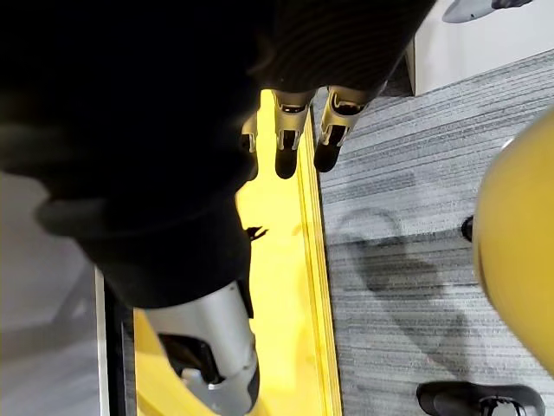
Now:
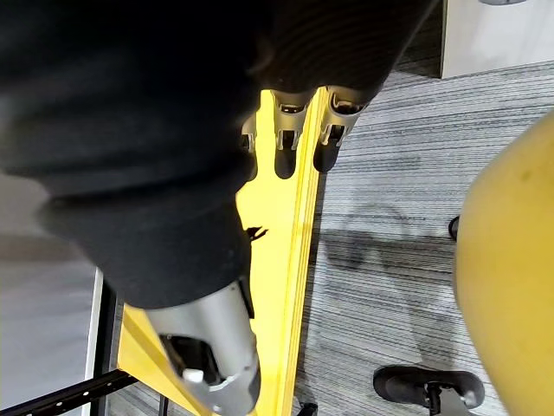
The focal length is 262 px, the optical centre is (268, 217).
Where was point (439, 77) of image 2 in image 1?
[412, 95]
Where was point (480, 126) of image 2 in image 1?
[466, 134]
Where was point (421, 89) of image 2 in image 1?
[397, 109]
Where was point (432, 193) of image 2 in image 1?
[435, 207]
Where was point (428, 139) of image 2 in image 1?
[416, 155]
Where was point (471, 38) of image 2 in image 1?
[438, 55]
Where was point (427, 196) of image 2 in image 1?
[430, 211]
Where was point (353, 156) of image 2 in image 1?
[346, 183]
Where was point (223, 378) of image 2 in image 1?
on the gripper
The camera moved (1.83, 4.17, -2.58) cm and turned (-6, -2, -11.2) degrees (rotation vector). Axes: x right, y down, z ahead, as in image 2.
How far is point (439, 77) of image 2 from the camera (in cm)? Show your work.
Same point in image 1: (412, 95)
Lens distortion: small
Corrected for the turn = (412, 95) rotated by (6, 2, 11.2) degrees = (457, 91)
Parallax in x = 457 − 439 = 18 px
Pixels from centre = 457 − 268 = 189 px
Depth = (focal length × move right − pixels from centre × move ahead) ÷ parallax = (262 × 1.83 − 189 × (-2.58)) ÷ 18 = (479.46 − (-487.62)) ÷ 18 = 967.08 ÷ 18 = 53.7 cm
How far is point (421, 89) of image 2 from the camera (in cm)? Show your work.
Same point in image 1: (397, 109)
Lens distortion: small
Corrected for the turn = (397, 109) rotated by (6, 2, 11.2) degrees = (438, 103)
Parallax in x = 438 − 421 = 17 px
Pixels from centre = 438 − 268 = 170 px
Depth = (focal length × move right − pixels from centre × move ahead) ÷ parallax = (262 × 1.83 − 170 × (-2.58)) ÷ 17 = (479.46 − (-438.6)) ÷ 17 = 918.06 ÷ 17 = 54.0 cm
